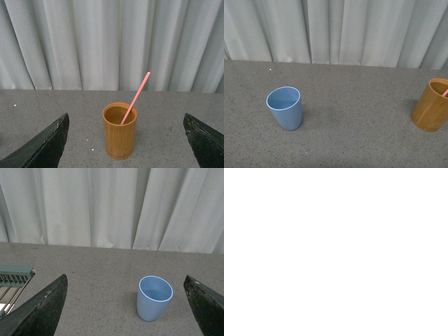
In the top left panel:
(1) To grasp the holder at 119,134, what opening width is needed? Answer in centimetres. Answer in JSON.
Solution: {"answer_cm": 7.4}
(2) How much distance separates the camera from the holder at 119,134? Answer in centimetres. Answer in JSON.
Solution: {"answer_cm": 31.3}
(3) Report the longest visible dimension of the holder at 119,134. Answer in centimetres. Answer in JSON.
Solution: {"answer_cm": 14.9}
